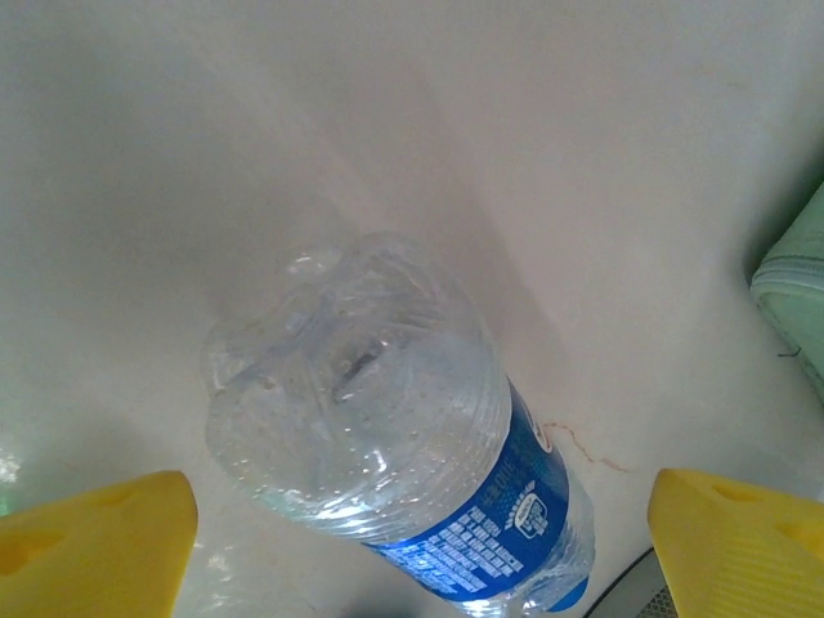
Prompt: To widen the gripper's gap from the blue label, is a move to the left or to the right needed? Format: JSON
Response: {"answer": "left"}

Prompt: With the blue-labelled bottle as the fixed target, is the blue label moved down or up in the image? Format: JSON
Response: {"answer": "up"}

